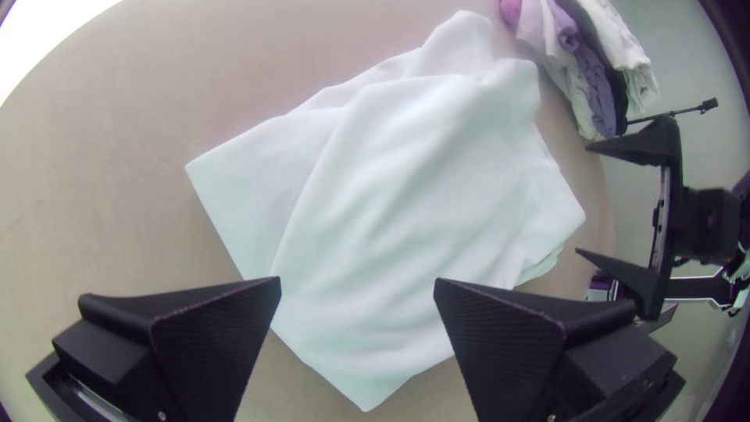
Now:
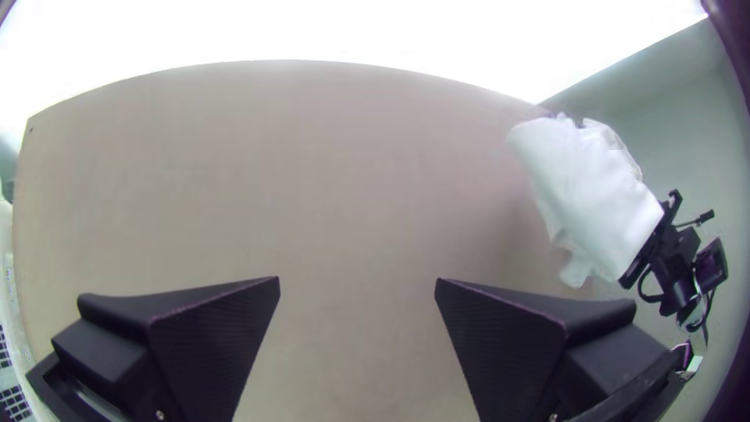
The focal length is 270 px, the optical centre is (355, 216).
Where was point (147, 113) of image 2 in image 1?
out of view
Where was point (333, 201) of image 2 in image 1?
[145, 198]
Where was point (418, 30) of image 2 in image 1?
out of view
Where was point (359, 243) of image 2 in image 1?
[205, 254]
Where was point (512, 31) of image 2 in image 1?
out of view
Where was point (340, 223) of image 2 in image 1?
[164, 232]
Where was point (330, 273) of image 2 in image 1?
hidden
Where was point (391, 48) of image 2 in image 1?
out of view
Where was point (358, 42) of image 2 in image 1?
out of view
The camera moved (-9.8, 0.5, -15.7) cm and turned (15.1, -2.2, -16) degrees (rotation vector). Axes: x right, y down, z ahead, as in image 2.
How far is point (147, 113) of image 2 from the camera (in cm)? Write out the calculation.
Match in image 1: out of view, so can't triangulate
Estimated depth: about 22.3 cm
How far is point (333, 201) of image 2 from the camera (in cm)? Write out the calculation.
Match in image 1: (145, 198)
Lens distortion: too large to triangulate
Estimated depth: about 29.5 cm
